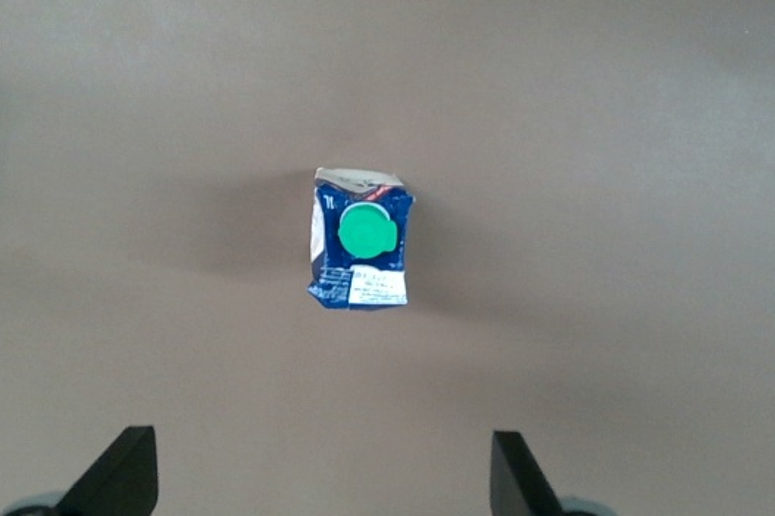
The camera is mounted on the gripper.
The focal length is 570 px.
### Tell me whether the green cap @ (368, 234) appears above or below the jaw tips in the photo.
In the photo, the green cap @ (368, 234) is above the jaw tips.

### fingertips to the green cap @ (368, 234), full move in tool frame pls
In the end effector's own frame, reaching the green cap @ (368, 234) takes a move of 0.013 metres right, 0.041 metres up and 0.182 metres forward.

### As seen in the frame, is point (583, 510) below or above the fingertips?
Point (583, 510) appears below the fingertips in the frame.

